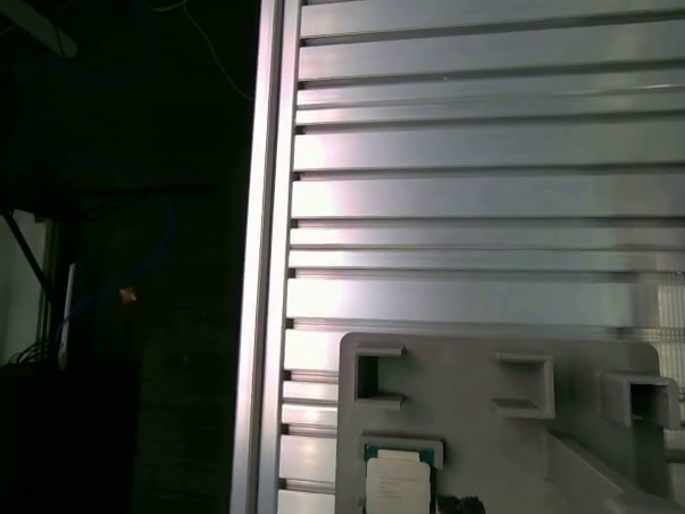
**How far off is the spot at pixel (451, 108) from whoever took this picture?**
Approximately 0.351 metres

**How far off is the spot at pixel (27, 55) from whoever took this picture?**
Approximately 1.428 metres

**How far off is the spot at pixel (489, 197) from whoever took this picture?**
Approximately 0.344 metres

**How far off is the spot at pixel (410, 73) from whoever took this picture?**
Approximately 0.356 metres

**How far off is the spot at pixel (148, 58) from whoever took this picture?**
Approximately 1.399 metres

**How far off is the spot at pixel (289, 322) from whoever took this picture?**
Approximately 0.355 metres

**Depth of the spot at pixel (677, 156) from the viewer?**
Approximately 0.335 metres

